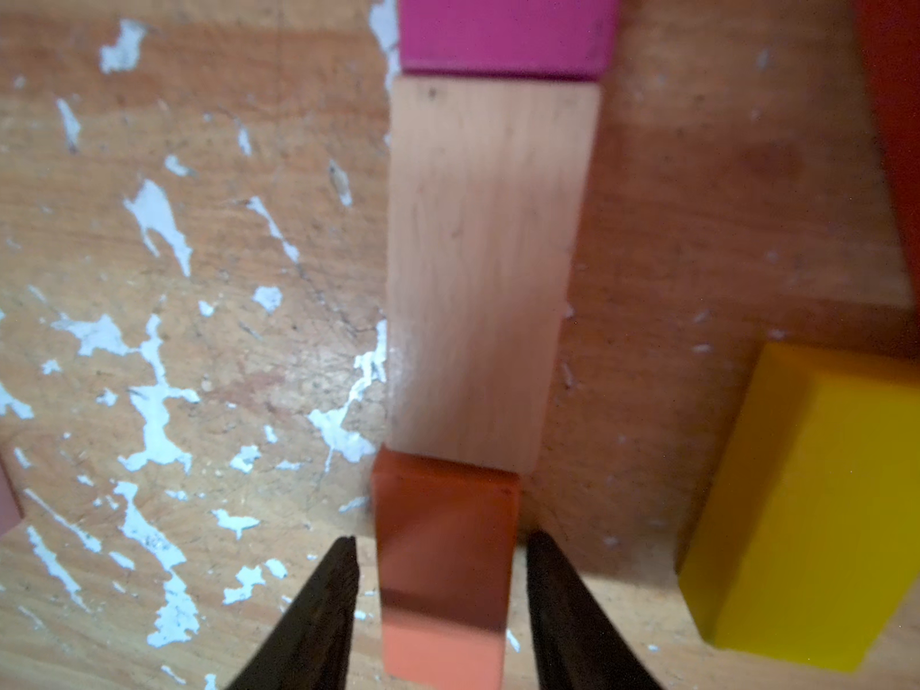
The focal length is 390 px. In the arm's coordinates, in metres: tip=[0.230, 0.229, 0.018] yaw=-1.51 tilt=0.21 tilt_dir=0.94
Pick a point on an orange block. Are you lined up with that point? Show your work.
Orange block: at (447, 506)
Spot straight below the gripper: (447, 557)
Offset right in the picture: about 0.001 m
Offset up in the picture: about 0.023 m
Picture right, in the arm's axes = (cos(yaw), sin(yaw)) = (cos(-1.51), sin(-1.51)) = (0.061, -0.998)
Picture up, in the arm's axes = (-sin(yaw), cos(yaw)) = (0.998, 0.061)
Move = offset right * picture right + offset up * picture up = 0.001 * (0.061, -0.998) + 0.023 * (0.998, 0.061) = (0.023, 0.000) m
Goal = tip + move = (0.230, 0.229) + (0.023, 0.000) = (0.253, 0.229) m
Distance to move = sqrt(0.023^2 + 0.000^2) = 0.023 m
Lined up (within 0.02 m)? 0.023 >= 0.02, so no
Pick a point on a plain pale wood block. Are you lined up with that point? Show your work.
Plain pale wood block: at (489, 142)
Spot straight below the gripper: (447, 557)
Offset right in the picture: about 0.007 m
Offset up in the picture: about 0.086 m
Picture right, in the arm's axes = (cos(yaw), sin(yaw)) = (cos(-1.51), sin(-1.51)) = (0.061, -0.998)
Picture up, in the arm's axes = (-sin(yaw), cos(yaw)) = (0.998, 0.061)
Move = offset right * picture right + offset up * picture up = 0.007 * (0.061, -0.998) + 0.086 * (0.998, 0.061) = (0.086, -0.002) m
Goal = tip + move = (0.230, 0.229) + (0.086, -0.002) = (0.316, 0.227) m
Distance to move = sqrt(0.086^2 + (-0.002)^2) = 0.086 m
Lined up (within 0.02 m)? 0.086 >= 0.02, so no
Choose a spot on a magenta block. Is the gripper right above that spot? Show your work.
Magenta block: at (477, 37)
Spot straight below the gripper: (447, 557)
Offset right in the picture: about 0.005 m
Offset up in the picture: about 0.098 m
Picture right, in the arm's axes = (cos(yaw), sin(yaw)) = (cos(-1.51), sin(-1.51)) = (0.061, -0.998)
Picture up, in the arm's axes = (-sin(yaw), cos(yaw)) = (0.998, 0.061)
Move = offset right * picture right + offset up * picture up = 0.005 * (0.061, -0.998) + 0.098 * (0.998, 0.061) = (0.098, 0.001) m
Goal = tip + move = (0.230, 0.229) + (0.098, 0.001) = (0.328, 0.230) m
Distance to move = sqrt(0.098^2 + 0.001^2) = 0.098 m
Lined up (within 0.02 m)? 0.098 >= 0.02, so no
